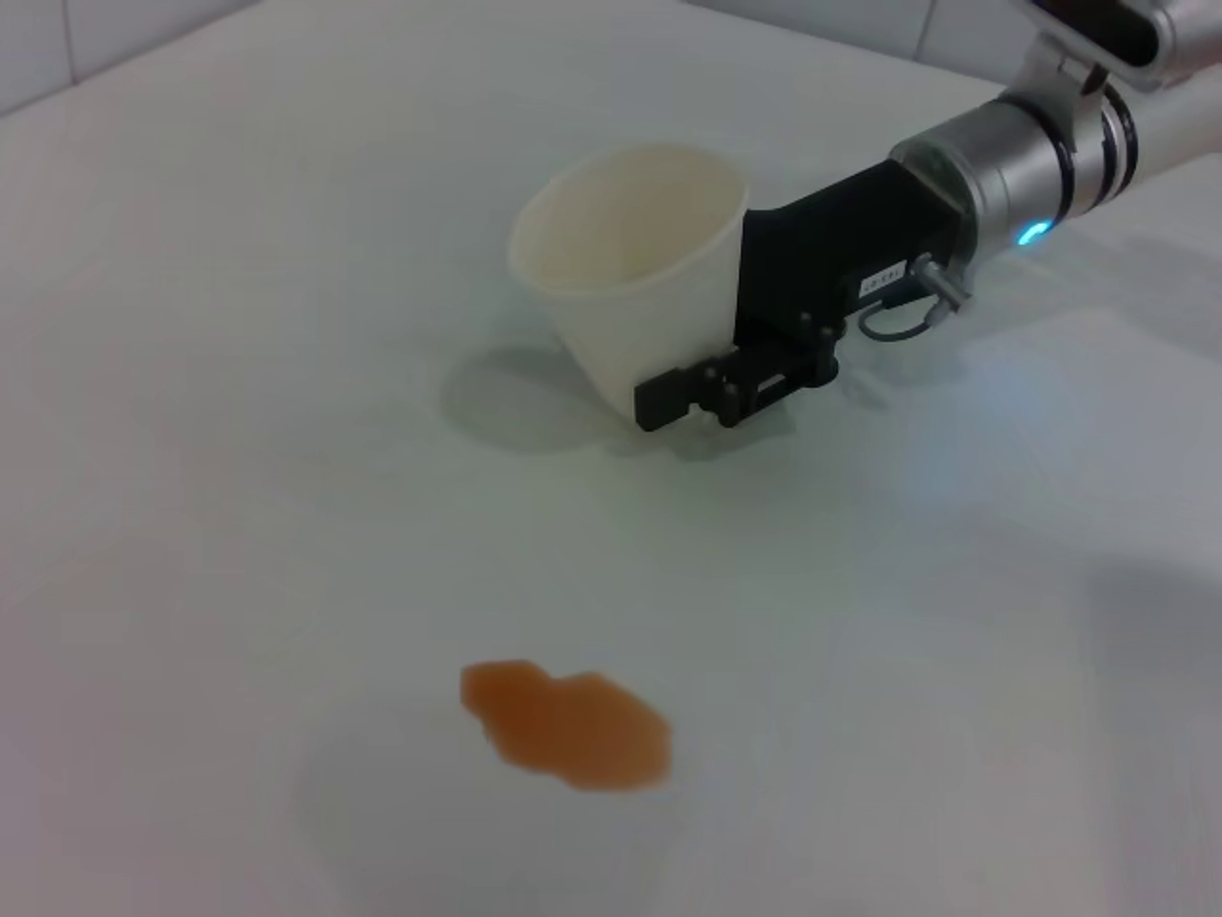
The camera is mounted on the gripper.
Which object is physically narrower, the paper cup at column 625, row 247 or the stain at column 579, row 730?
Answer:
stain
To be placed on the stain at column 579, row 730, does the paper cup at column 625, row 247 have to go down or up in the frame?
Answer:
down
